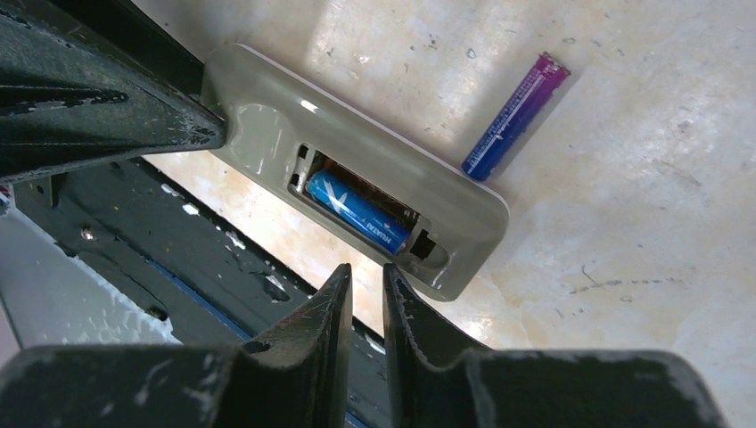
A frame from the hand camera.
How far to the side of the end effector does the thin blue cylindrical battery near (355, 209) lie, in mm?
4 left
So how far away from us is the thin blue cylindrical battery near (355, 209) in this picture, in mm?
142
